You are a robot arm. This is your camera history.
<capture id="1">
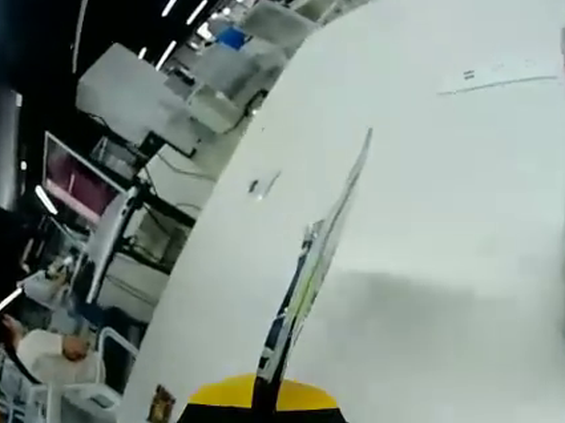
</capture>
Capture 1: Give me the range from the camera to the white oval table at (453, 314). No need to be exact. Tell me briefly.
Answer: It's roughly 0.14 meters from the lens.
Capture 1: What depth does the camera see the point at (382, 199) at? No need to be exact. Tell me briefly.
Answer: Somewhere near 0.24 meters.
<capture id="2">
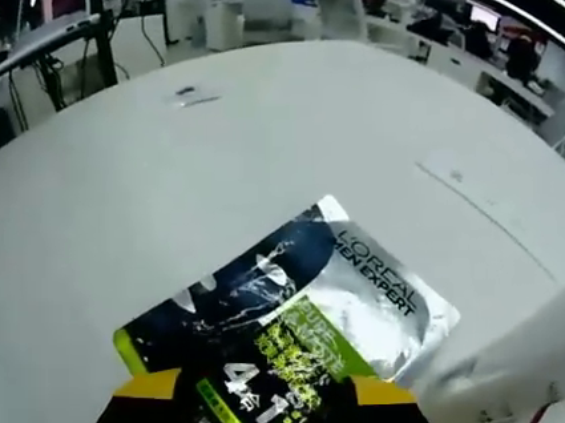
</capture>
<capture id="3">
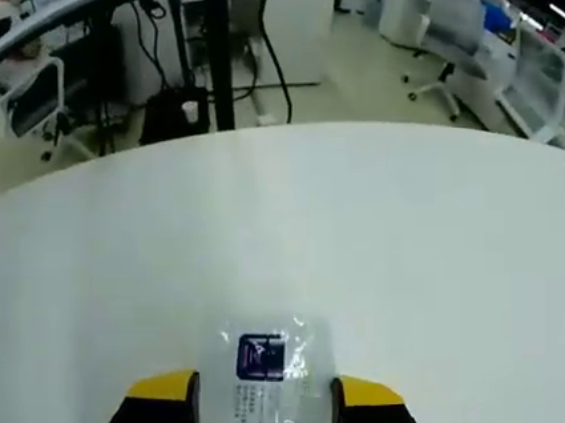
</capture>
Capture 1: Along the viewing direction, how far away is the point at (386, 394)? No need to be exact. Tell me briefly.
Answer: I'd estimate 0.14 meters.
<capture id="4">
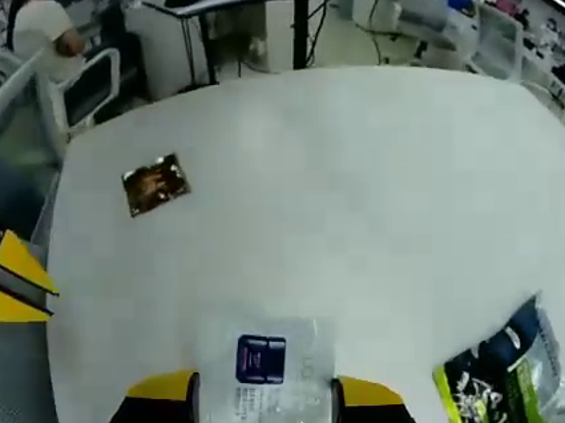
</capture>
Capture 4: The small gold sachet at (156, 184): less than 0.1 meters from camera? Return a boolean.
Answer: False
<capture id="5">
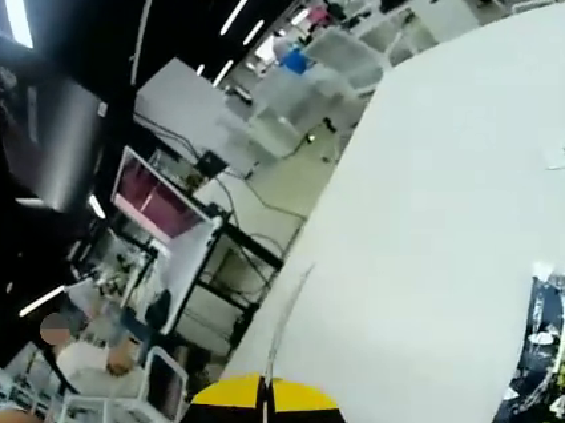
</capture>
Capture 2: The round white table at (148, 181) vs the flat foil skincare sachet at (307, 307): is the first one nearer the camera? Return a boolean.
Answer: False
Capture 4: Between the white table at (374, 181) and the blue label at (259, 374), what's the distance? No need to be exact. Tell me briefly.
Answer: About 0.21 meters, straight-line.
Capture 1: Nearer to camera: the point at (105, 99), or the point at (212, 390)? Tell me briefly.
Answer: Pretty sure it's the point at (212, 390).
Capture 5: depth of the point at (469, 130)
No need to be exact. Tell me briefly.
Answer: About 0.36 meters from the camera.
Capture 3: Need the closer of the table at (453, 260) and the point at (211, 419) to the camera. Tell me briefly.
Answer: The point at (211, 419) is closest.
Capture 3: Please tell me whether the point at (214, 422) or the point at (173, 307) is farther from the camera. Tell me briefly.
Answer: I think the point at (173, 307).
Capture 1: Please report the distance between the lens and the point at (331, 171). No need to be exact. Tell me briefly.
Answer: It's 0.31 meters away.
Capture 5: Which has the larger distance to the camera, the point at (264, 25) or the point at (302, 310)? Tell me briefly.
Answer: The point at (264, 25) is the more distant one.
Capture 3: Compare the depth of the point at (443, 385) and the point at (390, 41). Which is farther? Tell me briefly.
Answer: Probably the point at (390, 41).
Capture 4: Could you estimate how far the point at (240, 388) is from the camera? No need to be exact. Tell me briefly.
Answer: Roughly 0.10 meters.
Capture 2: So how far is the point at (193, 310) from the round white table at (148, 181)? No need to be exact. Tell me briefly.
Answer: Around 0.13 meters.
